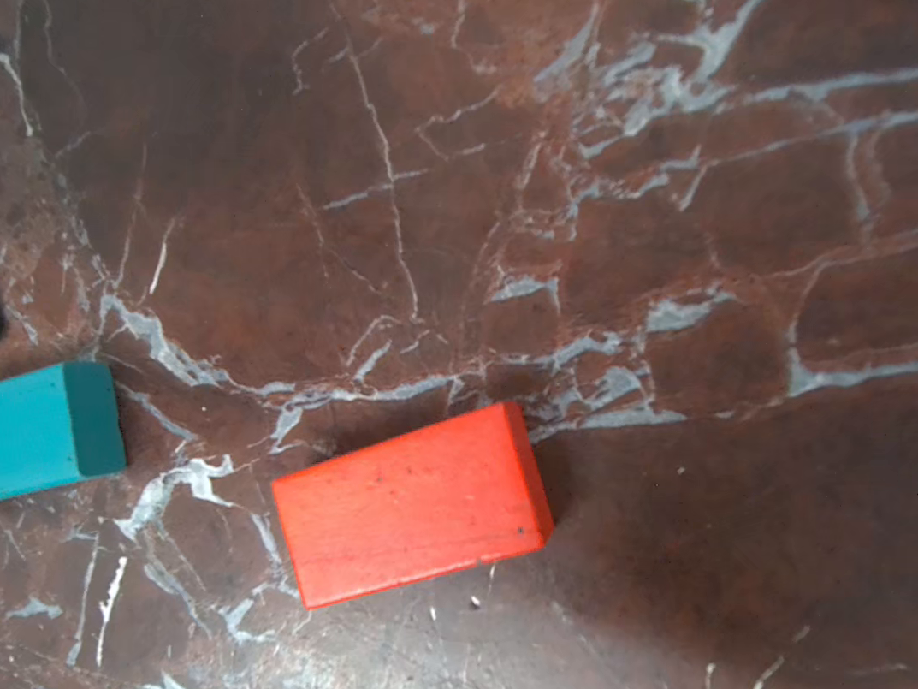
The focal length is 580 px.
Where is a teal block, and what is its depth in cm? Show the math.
Position in the image: (21, 436)
Endpoints: (1, 382), (26, 493)
Size in pixels = √((26 - 1)² + (493 - 382)²) = 114 px
Real size ≈ 2.9 cm
Distance = focal length · real size / size in pixels = 580 · 2.9 / 114 = 14.8 cm
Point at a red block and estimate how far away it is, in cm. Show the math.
Position in the image: (432, 503)
Endpoints: (288, 544), (537, 472)
Size in pixels = √((537 - 288)² + (544 - 472)²) = 259 px
Real size ≈ 6.0 cm
Distance = focal length · real size / size in pixels = 580 · 6.0 / 259 = 13.4 cm
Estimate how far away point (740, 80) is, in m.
0.12
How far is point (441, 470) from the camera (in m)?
0.12
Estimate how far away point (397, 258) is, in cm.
14.2
